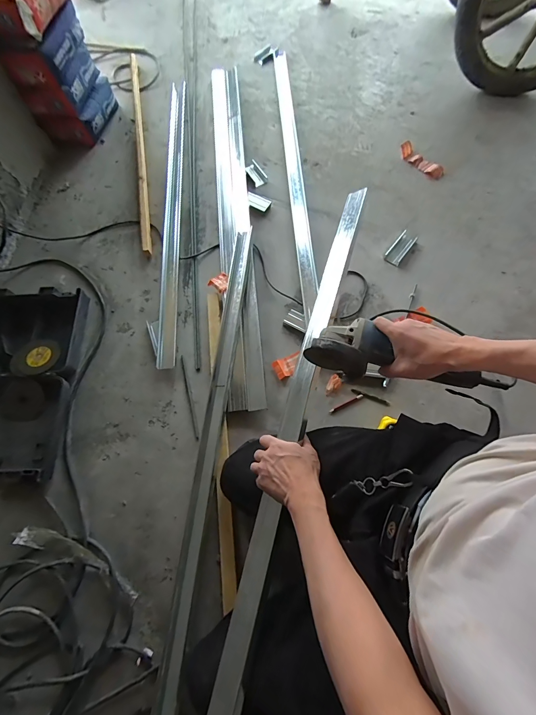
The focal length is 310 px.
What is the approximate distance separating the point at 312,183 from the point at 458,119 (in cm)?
62.4

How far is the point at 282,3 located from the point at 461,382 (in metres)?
1.832

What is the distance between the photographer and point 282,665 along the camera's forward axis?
1.426ft

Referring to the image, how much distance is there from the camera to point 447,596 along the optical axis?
287 mm

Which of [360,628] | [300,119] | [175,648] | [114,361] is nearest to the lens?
[360,628]

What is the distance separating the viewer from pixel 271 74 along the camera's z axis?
4.013ft

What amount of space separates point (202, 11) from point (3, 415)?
1824mm

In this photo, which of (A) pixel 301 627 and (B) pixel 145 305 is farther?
(B) pixel 145 305

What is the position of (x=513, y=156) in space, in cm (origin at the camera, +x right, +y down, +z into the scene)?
(83.9, -68.7, 107.5)

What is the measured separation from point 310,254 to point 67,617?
1036 mm

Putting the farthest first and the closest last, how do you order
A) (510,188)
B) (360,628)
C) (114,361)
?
(510,188) → (114,361) → (360,628)

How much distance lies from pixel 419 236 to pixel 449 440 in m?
0.735

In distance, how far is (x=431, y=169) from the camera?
3.464ft

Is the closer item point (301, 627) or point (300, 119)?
point (301, 627)

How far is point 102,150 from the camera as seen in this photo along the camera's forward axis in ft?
3.715

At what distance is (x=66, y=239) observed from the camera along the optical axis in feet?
3.250

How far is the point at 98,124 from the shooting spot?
1102mm

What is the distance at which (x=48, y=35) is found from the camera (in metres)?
0.881

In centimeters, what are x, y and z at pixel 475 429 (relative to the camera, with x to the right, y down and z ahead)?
(48.9, 16.8, 74.0)

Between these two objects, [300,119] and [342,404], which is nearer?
[342,404]

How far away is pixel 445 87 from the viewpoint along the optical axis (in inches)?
46.88

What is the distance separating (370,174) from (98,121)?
0.964 metres

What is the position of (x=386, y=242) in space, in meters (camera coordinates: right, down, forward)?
(0.363, -0.353, 0.960)
